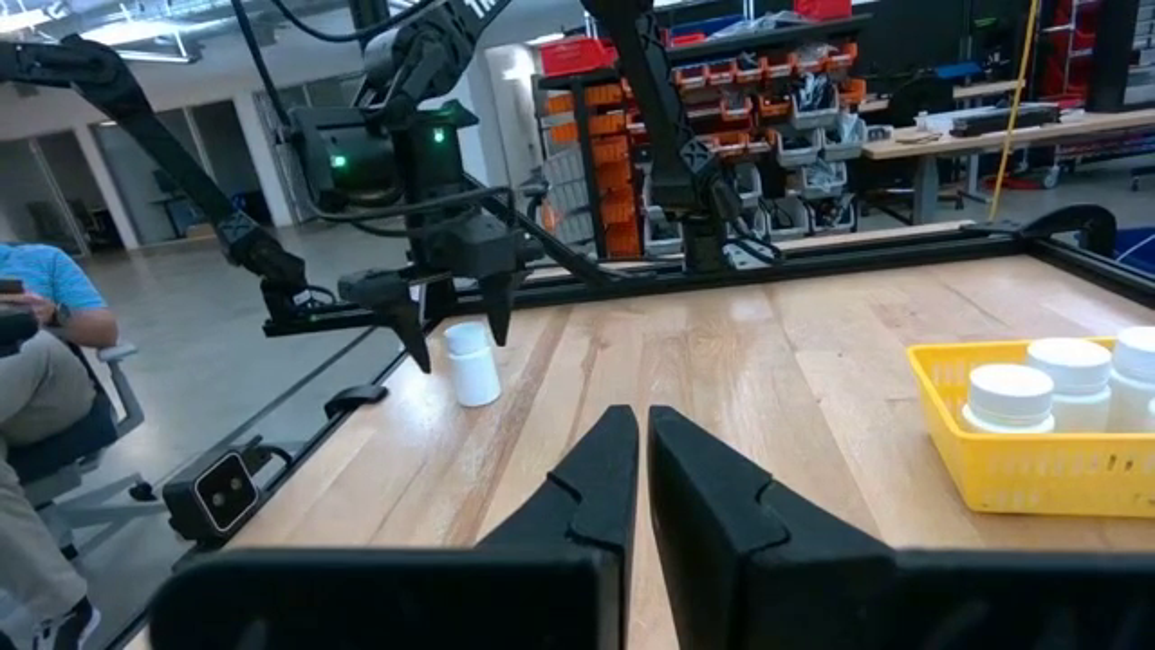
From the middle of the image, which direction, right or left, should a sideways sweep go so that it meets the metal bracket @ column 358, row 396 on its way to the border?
left
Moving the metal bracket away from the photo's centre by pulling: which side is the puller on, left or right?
left
